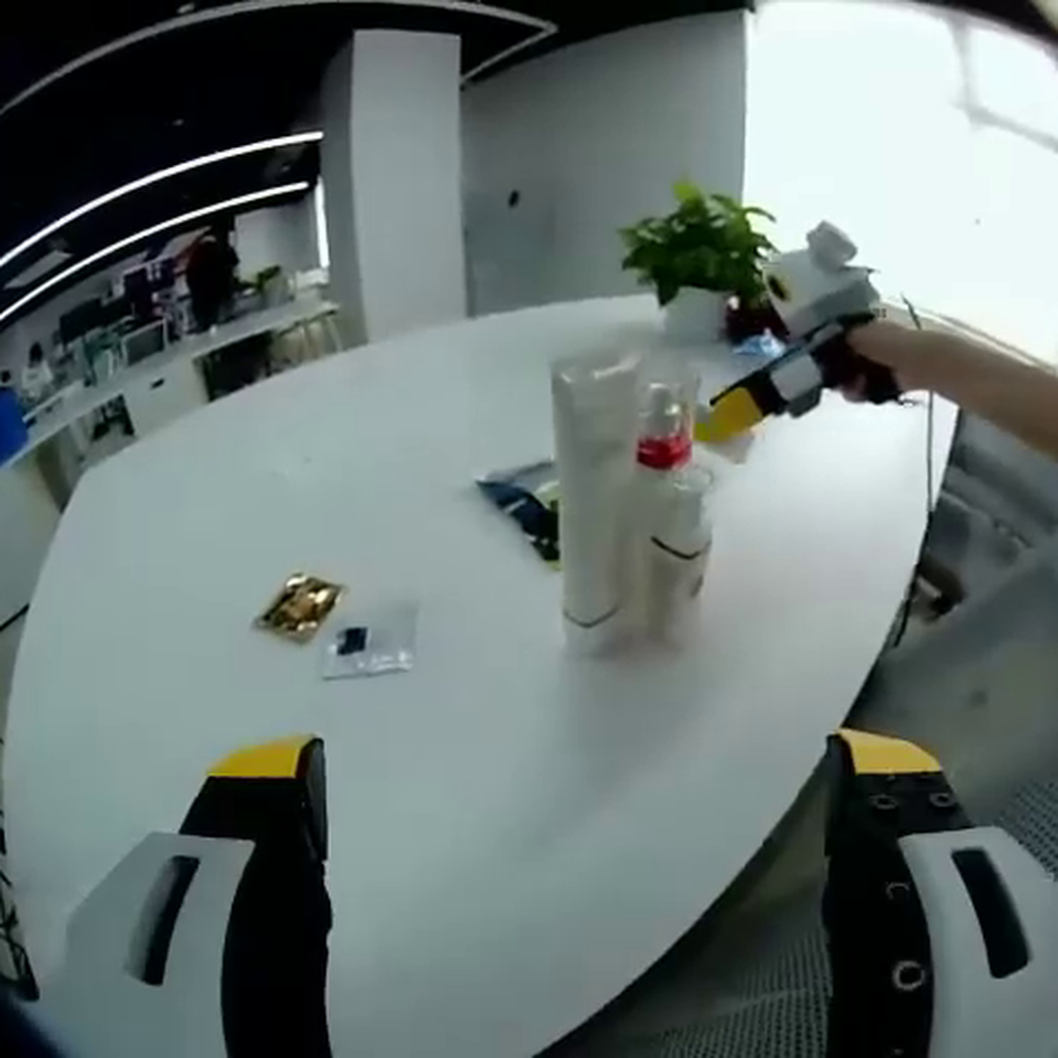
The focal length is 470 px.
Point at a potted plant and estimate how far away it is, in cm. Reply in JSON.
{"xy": [699, 254], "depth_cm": 76.3}
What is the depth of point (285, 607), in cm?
32.5
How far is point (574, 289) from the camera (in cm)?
272.4
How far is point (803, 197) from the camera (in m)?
1.540
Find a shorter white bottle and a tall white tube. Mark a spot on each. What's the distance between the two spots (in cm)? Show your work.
Shorter white bottle: at (679, 530), depth ≈ 23.9 cm
Tall white tube: at (591, 386), depth ≈ 19.0 cm
Gap across the image ≈ 7.7 cm
Depth gap = 23.9 - 19.0 = 4.9 cm
Straight-line distance = sqrt(gap across the image^2 + depth gap^2) = sqrt(7.7^2 + 4.9^2) = 9.1 cm
